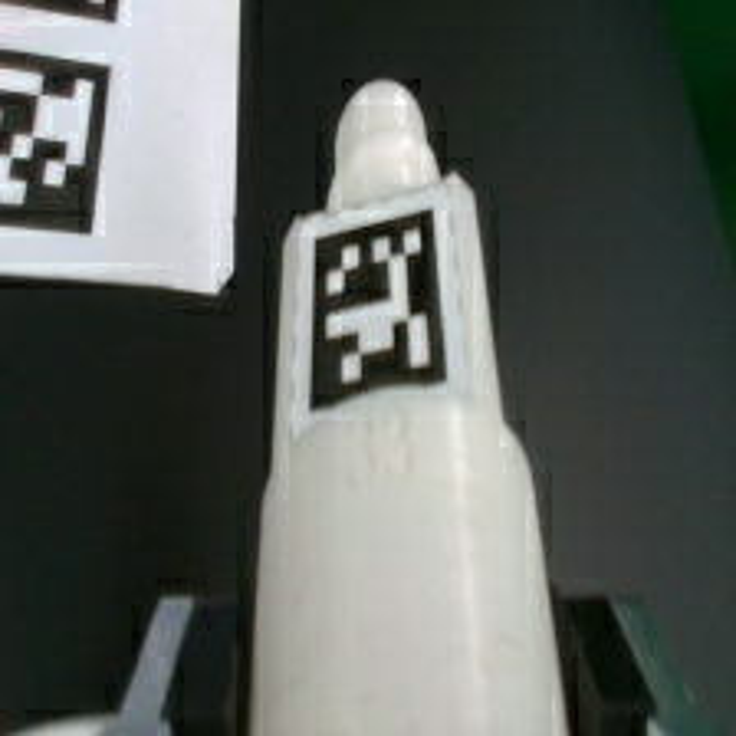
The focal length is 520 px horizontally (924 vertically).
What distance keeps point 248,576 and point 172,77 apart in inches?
4.89

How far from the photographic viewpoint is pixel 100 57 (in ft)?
0.69

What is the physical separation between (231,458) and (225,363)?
21 mm

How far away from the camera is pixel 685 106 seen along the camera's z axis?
0.29 metres

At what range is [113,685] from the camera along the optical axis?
152 mm

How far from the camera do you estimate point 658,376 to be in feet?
0.75

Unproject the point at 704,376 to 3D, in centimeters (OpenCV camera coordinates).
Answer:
(14.9, 0.4, 23.5)

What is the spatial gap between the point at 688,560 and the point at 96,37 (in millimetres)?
266

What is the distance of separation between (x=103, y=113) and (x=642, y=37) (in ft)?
0.93

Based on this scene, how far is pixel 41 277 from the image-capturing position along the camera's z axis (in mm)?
181

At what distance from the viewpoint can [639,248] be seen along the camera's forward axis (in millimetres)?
250

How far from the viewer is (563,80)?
27.3 cm

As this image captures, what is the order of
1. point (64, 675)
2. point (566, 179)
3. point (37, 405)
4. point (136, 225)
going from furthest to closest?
point (566, 179)
point (136, 225)
point (37, 405)
point (64, 675)

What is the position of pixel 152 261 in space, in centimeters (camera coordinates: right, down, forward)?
(-8.1, -2.1, 19.2)

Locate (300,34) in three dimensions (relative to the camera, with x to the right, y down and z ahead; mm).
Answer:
(-34, -86, 242)

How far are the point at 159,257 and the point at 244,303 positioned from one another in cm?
3.2

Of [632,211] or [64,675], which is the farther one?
[632,211]

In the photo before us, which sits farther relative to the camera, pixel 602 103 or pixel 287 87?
pixel 602 103

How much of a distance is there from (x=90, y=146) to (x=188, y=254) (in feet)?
0.15

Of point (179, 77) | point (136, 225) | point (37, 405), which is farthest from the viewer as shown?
point (179, 77)

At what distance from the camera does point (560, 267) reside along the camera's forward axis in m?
0.23

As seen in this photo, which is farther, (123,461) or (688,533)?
(688,533)

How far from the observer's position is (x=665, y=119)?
0.28m
